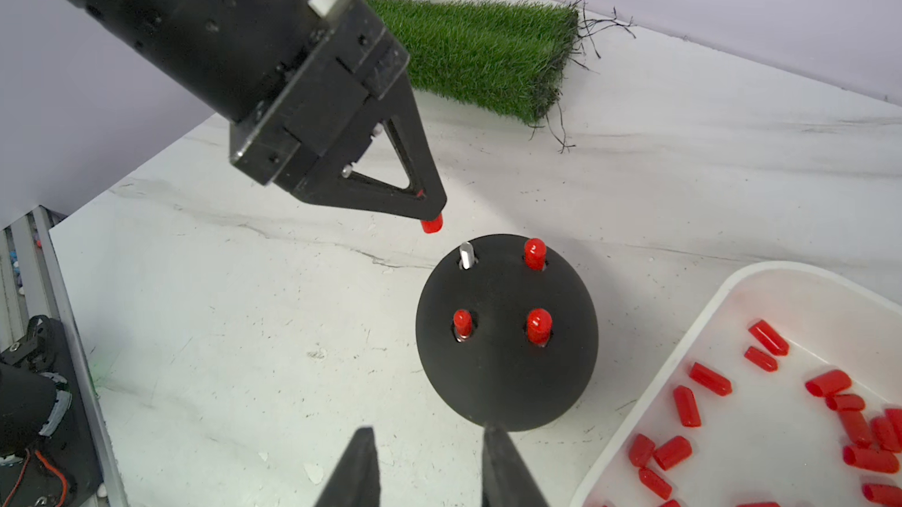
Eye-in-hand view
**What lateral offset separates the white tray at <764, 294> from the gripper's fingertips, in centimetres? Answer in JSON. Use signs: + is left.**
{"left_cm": -23}

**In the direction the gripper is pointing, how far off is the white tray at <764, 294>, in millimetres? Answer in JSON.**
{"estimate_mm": 157}

